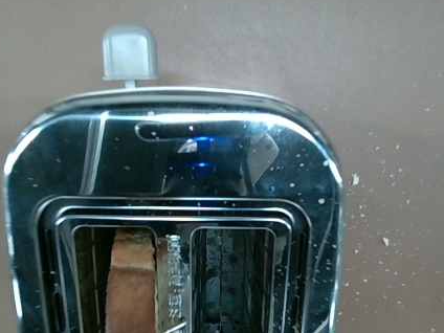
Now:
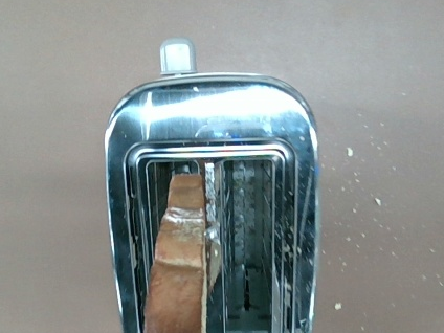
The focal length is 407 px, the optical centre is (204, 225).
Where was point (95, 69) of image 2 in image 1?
[24, 57]
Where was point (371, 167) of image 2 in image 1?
[380, 198]
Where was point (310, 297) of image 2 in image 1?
out of view
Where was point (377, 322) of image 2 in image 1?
out of view
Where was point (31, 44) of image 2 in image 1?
out of view
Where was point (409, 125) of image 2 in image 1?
[431, 148]
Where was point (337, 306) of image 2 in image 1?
out of view
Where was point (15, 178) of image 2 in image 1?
out of view
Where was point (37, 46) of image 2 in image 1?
out of view
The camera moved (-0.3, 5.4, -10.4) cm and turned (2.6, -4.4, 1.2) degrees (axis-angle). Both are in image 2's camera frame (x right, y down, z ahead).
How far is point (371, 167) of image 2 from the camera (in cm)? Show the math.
Same point in image 1: (380, 198)
Lens distortion: small
With the camera's turn undone = (380, 198) rotated by (-2.6, 4.4, -1.2) degrees = (418, 212)
Shift in x = 418 - 371 = 47 px
Pixels from centre = 418 - 204 = 214 px
Depth = (focal length * move right - pixels from centre * move ahead) / shift = (407 * (-0.3) - 214 * (-10.4)) / 47 = (-122.1 - (-2225.6)) / 47 = 2103.5 / 47 = 44.8 cm
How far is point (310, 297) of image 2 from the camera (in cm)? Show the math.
Same point in image 1: out of view, so can't triangulate
Depth by eye ≈ 30.5 cm
